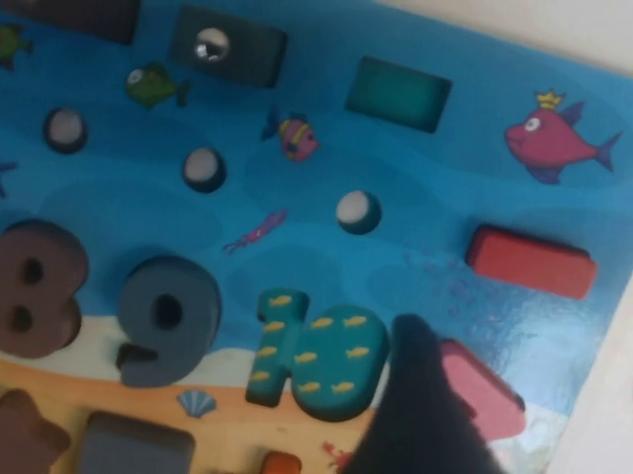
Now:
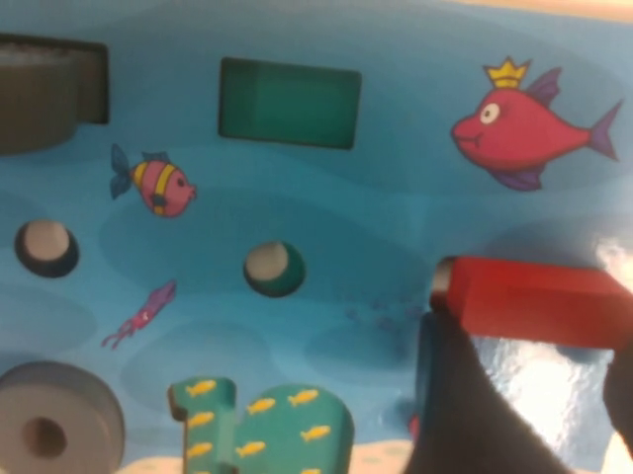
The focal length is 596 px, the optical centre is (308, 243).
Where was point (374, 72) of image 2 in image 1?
[460, 83]
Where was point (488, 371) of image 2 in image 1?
[497, 317]
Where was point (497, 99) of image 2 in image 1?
[539, 115]
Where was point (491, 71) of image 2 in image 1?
[538, 96]
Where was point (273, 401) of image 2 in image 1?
[331, 321]
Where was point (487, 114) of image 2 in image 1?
[530, 124]
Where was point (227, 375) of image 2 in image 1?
[306, 290]
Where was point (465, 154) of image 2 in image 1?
[511, 151]
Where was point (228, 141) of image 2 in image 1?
[350, 113]
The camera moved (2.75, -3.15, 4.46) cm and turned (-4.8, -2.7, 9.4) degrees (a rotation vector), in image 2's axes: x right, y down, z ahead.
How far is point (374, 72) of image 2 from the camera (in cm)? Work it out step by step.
Match in image 1: (460, 83)
Lens distortion: small
With the camera's turn undone = (460, 83) rotated by (4.8, 2.7, -9.4) degrees = (461, 0)
Disparity in x = 461 - 374 = 87 px
Pixels from centre = 461 - 308 = 153 px
Depth = (focal length * move right - pixels from centre * move ahead) / disparity = (596 * 2.75 - 153 * 4.46) / 87 = (1639 - 682.38) / 87 = 956.62 / 87 = 11.0 cm
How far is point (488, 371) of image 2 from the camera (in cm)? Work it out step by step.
Match in image 1: (497, 317)
Lens distortion: small
With the camera's turn undone = (497, 317) rotated by (4.8, 2.7, -9.4) degrees = (533, 233)
Disparity in y = 233 - 371 = -138 px
Pixels from centre = 233 - 243 = -10 px
Depth = (focal length * move down - pixels from centre * move ahead) / disparity = (596 * (-3.15) - (-10) * 4.46) / (-138) = (-1877.4 - (-44.6)) / (-138) = -1832.8 / (-138) = 13.3 cm
